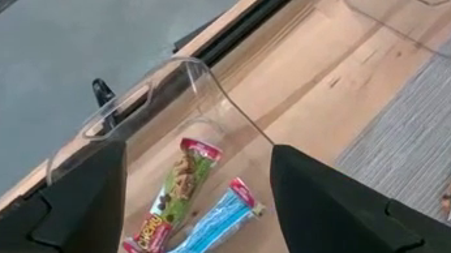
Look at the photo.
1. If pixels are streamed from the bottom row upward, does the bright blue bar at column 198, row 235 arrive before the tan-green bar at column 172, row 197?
yes
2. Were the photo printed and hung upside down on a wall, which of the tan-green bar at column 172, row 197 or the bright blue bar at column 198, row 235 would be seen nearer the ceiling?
the bright blue bar
